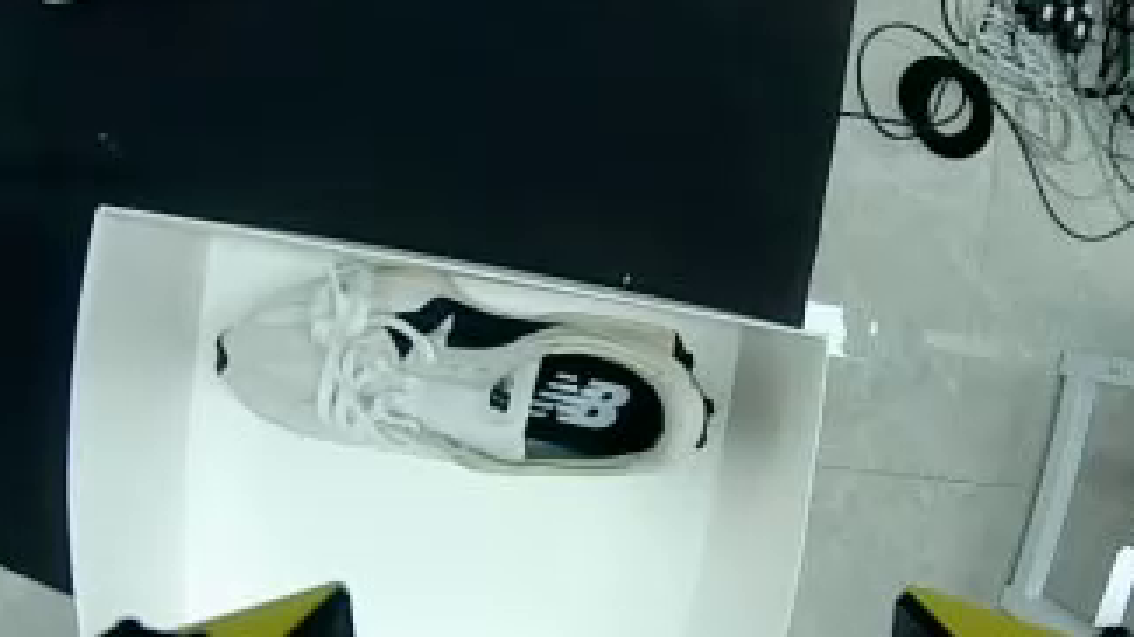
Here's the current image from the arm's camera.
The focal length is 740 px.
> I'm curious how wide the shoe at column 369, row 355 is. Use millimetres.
Looks like 84 mm.
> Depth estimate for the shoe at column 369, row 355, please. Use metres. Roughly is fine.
That's 0.38 m.
